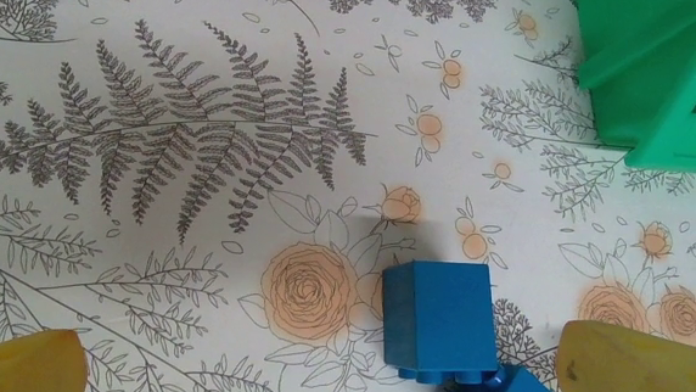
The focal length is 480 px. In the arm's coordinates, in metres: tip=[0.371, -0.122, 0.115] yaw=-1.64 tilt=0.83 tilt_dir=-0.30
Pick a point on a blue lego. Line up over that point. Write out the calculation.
Blue lego: pixel (437, 306)
Going straight down, the gripper lands at: (256, 350)
Error right in the picture: about 0.061 m
Error up in the picture: about 0.015 m
Picture right, in the arm's axes = (cos(yaw), sin(yaw)) = (cos(-1.64), sin(-1.64)) = (-0.069, -0.998)
Picture up, in the arm's axes = (-sin(yaw), cos(yaw)) = (0.998, -0.069)
Move = error right * picture right + error up * picture up = 0.061 * (-0.069, -0.998) + 0.015 * (0.998, -0.069) = (0.011, -0.062) m
Target = tip + move = (0.371, -0.122) + (0.011, -0.062) = (0.382, -0.184) m
Length of the move = sqrt(0.011^2 + (-0.062)^2) = 0.063 m
Already lined up (within 0.02 m)? 0.063 >= 0.02, so no
